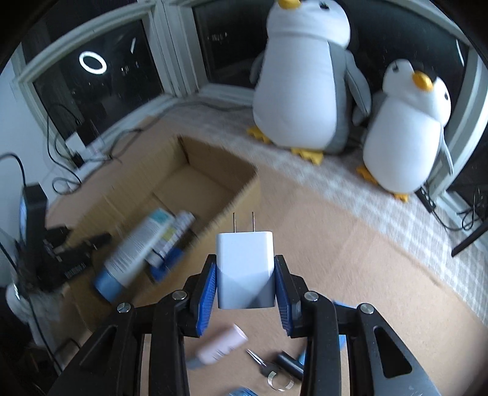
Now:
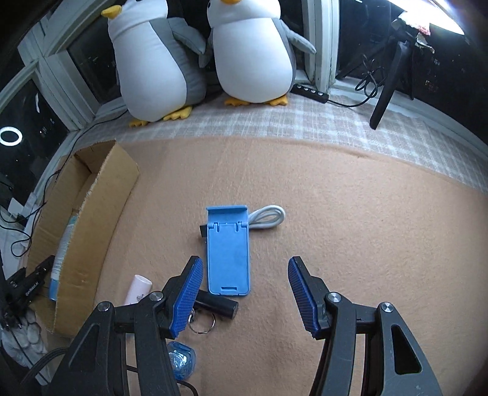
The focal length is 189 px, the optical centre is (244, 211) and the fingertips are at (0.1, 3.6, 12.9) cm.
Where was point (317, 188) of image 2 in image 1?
[402, 304]
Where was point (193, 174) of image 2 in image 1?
[318, 244]
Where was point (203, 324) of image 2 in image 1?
[279, 382]
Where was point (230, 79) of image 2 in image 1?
[377, 157]
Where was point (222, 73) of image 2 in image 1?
[374, 146]
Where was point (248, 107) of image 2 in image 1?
[375, 187]
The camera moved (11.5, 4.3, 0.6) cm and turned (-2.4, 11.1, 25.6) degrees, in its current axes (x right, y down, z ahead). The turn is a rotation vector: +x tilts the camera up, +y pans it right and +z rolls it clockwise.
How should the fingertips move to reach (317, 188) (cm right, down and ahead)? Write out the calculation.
Same point in image 1: (402, 304)
Lens distortion: too large to triangulate
Estimated depth ≈ 18.5 cm
Right of the camera ≈ 7.6 cm
Down from the camera ≈ -2.4 cm
From the fingertips = (right, down, depth) − fingertips = (7.6, -2.4, 18.5) − (0.1, 3.6, 12.9) = (7.5, -6.0, 5.6) cm
Between the fingers? no
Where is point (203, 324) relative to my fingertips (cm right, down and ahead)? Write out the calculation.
Same point in image 1: (279, 382)
Lens distortion: too large to triangulate
Estimated depth ≈ 14.3 cm
Right of the camera ≈ -3.6 cm
Down from the camera ≈ 10.0 cm
From the fingertips = (right, down, depth) − fingertips = (-3.6, 10.0, 14.3) − (0.1, 3.6, 12.9) = (-3.7, 6.4, 1.4) cm
Between the fingers? no
